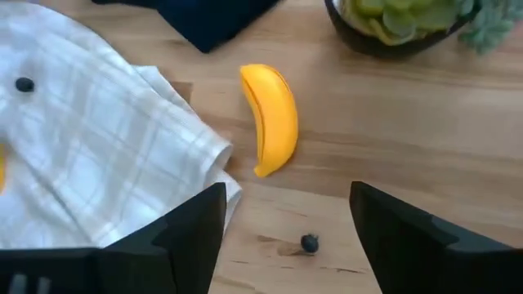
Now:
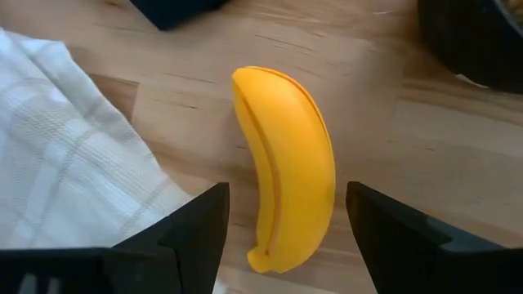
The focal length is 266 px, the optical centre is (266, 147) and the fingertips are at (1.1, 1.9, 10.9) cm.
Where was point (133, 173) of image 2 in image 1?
[192, 122]
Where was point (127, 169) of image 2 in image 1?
[189, 120]
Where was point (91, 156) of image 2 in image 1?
[172, 115]
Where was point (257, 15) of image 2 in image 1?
[254, 37]
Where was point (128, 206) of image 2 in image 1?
[190, 137]
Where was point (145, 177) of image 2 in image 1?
[198, 125]
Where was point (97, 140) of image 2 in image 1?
[174, 107]
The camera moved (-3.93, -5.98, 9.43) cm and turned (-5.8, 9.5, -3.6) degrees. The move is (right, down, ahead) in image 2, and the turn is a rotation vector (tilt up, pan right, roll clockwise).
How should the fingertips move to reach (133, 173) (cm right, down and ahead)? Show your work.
Match in image 1: (192, 122)
Lens distortion: small
With the camera's turn undone = (192, 122) rotated by (5.8, -9.5, 3.6) degrees = (143, 85)
Disparity in y = 85 − 173 = -88 px
Pixels from centre = 85 − 147 = -62 px
Depth = (focal length × move down − pixels from centre × move ahead) ÷ disparity = (266 × (-5.98) − (-62) × 9.43) ÷ (-88) = (-1590.68 − (-584.66)) ÷ (-88) = -1006.02 ÷ (-88) = 11.4 cm
Right of the camera = (x − centre x) × depth ÷ focal length = (133 − 266) × 11.4 ÷ 266 = -5.7 cm
Down from the camera = (y − centre y) × depth ÷ focal length = (173 − 147) × 11.4 ÷ 266 = 1.1 cm
From the fingertips = (right, down, depth) − fingertips = (-5.7, 1.1, 11.4) − (1.1, 1.9, 10.9) = (-6.8, -0.8, 0.5) cm
Between the fingers? no
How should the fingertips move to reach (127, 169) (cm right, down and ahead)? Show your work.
Match in image 1: (189, 120)
Lens distortion: small
With the camera's turn undone = (189, 120) rotated by (5.8, -9.5, 3.6) degrees = (139, 83)
Disparity in y = 83 − 169 = -86 px
Pixels from centre = 83 − 147 = -64 px
Depth = (focal length × move down − pixels from centre × move ahead) ÷ disparity = (266 × (-5.98) − (-64) × 9.43) ÷ (-86) = (-1590.68 − (-603.52)) ÷ (-86) = -987.16 ÷ (-86) = 11.5 cm
Right of the camera = (x − centre x) × depth ÷ focal length = (127 − 266) × 11.5 ÷ 266 = -6.0 cm
Down from the camera = (y − centre y) × depth ÷ focal length = (169 − 147) × 11.5 ÷ 266 = 1.0 cm
From the fingertips = (right, down, depth) − fingertips = (-6.0, 1.0, 11.5) − (1.1, 1.9, 10.9) = (-7.1, -0.9, 0.6) cm
Between the fingers? no
